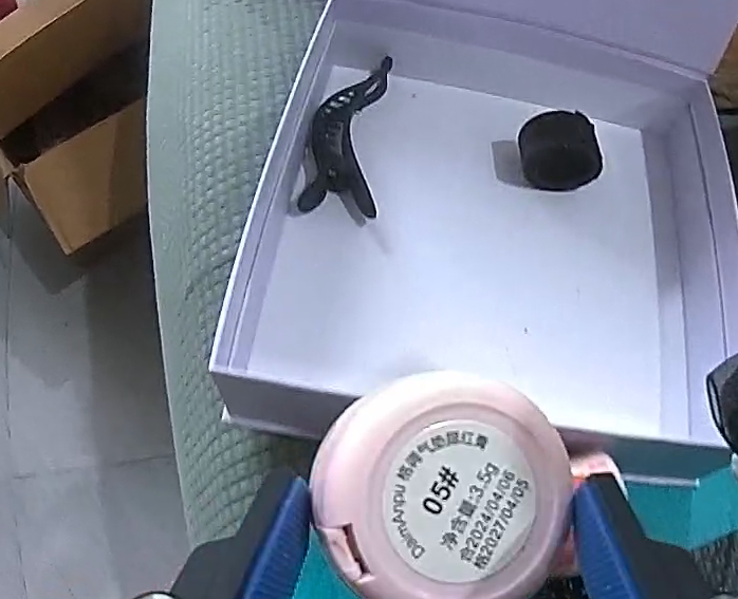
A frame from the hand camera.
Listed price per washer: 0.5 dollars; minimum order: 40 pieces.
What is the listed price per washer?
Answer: 0.5 dollars
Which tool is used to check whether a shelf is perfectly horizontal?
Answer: A spirit level
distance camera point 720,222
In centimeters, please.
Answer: 29.4
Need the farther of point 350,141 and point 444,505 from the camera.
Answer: point 350,141
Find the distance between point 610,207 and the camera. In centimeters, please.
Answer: 33.8
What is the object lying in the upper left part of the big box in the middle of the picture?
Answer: It is a black hair clip.
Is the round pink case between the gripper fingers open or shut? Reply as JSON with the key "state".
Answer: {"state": "shut"}
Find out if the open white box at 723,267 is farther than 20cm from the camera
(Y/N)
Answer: Y
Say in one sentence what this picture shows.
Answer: A gripper with blue-edged fingers holds a round pink cosmetic case with a white label in front of an open white box that has a black hair clip and a small black cylinder in it.
